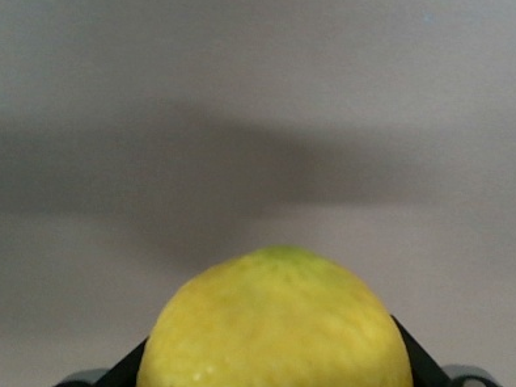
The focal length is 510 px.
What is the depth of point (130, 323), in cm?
25.2
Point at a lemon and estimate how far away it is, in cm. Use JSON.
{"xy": [275, 354], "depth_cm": 9.9}
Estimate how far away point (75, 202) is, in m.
0.224
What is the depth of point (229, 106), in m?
0.207
